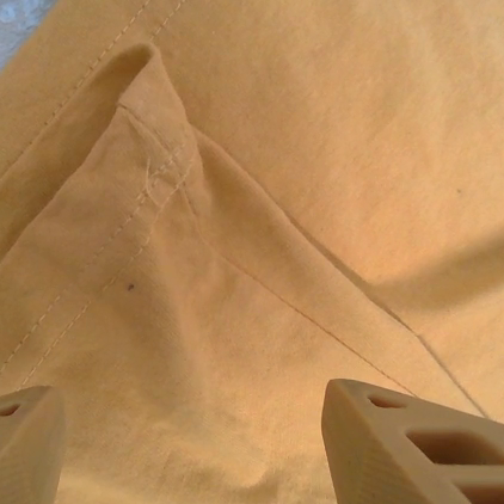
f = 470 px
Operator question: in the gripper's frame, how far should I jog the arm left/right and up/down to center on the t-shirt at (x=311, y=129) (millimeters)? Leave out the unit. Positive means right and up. 35, 40
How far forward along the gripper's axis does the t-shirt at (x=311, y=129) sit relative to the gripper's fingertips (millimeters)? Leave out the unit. 65
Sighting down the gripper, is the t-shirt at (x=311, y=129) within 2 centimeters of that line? No.
